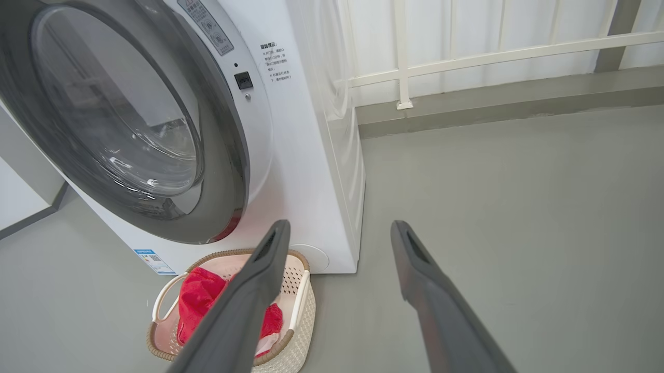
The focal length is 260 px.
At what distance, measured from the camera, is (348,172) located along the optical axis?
617mm

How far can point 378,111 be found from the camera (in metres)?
1.272

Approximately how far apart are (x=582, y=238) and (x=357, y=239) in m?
0.516

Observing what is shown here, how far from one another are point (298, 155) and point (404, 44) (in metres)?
0.937

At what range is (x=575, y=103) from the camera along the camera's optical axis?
99.6cm

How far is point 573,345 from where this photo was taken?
399 millimetres

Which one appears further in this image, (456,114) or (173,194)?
(456,114)

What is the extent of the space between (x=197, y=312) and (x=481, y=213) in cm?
71.1

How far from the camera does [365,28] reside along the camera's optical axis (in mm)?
1119

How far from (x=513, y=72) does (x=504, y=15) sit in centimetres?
28.8

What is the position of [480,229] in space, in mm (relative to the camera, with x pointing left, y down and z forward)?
(-389, 112, 650)

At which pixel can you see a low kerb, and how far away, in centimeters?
(493, 104), 106.0 centimeters

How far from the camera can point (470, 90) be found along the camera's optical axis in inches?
48.38

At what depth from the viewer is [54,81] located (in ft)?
1.388

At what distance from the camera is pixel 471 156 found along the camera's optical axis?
92.3 cm

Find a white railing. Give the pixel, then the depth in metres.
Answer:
[467,61], 1.110 metres

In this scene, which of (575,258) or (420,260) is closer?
(420,260)

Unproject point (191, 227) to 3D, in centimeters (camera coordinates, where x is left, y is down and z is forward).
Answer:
(28.9, 8.5, 52.1)

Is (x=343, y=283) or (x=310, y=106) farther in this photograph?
(x=343, y=283)
